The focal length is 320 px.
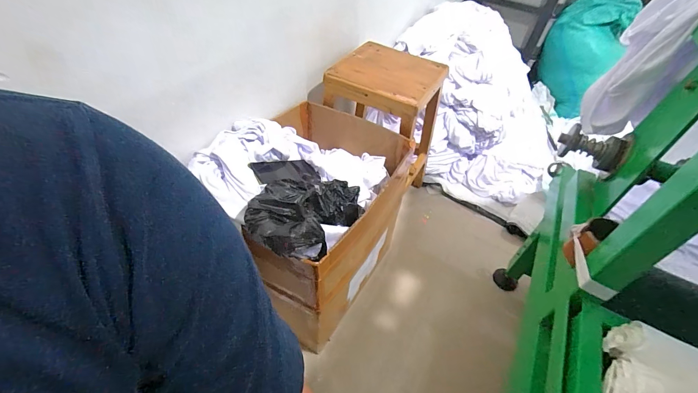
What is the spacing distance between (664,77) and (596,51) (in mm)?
1378

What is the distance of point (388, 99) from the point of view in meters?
0.825

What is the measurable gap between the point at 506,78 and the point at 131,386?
1.459 meters

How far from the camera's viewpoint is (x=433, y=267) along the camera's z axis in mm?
1343

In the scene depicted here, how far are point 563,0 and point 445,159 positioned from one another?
1.133 metres

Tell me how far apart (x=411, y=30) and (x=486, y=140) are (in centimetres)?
54.9

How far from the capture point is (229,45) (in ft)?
1.974

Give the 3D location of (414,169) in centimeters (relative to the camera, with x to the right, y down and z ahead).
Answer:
(22.5, -9.4, 110.3)

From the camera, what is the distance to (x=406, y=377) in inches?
33.30

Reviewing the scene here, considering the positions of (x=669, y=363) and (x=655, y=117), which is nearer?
(x=669, y=363)

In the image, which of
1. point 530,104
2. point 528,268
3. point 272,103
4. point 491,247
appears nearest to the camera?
point 272,103

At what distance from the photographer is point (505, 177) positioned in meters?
1.358

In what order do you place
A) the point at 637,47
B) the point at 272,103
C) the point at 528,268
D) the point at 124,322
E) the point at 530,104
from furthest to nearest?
1. the point at 530,104
2. the point at 528,268
3. the point at 272,103
4. the point at 637,47
5. the point at 124,322

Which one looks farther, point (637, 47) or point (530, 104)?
point (530, 104)

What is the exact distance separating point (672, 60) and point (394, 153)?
0.561 meters

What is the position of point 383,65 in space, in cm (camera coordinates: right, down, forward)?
(10.0, -38.1, 93.3)

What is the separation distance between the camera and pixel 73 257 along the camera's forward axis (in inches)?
7.33

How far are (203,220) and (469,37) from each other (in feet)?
4.371

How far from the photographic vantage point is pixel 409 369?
2.815 ft

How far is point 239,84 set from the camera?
2.279 feet

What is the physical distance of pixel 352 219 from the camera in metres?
0.649

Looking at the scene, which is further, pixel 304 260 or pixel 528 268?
pixel 528 268

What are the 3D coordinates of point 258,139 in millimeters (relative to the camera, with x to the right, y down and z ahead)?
(-205, -130, 732)
